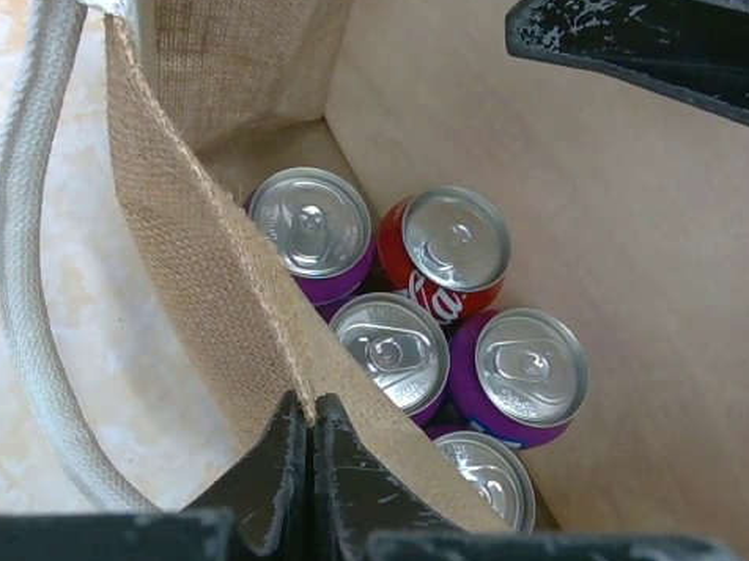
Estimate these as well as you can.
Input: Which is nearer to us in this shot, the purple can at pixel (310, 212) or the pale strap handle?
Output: the pale strap handle
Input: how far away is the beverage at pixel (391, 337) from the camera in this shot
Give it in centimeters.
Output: 25.5 cm
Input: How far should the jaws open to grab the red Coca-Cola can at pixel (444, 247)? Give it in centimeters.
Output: 6.2 cm
